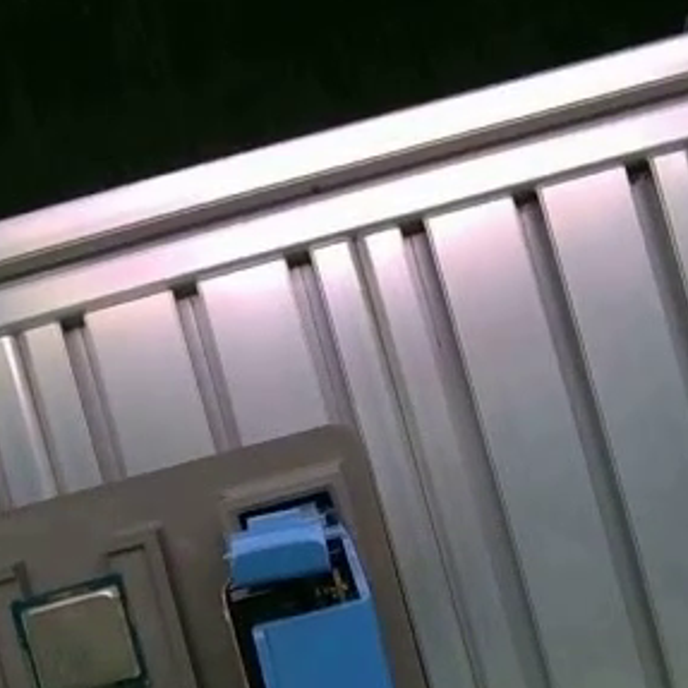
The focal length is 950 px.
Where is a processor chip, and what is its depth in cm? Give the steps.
Position in the image: (75, 629)
Opposite edges: (30, 657), (130, 631)
Apparent size = sqrt((130 - 30)^2 + (657 - 631)^2) = 103 px
True size: about 3.2 cm
Depth = focal length * true size / apparent size = 950 * 3.2 / 103 = 29.5 cm
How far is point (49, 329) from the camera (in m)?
0.32
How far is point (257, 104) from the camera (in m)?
1.08
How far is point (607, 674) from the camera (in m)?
0.32
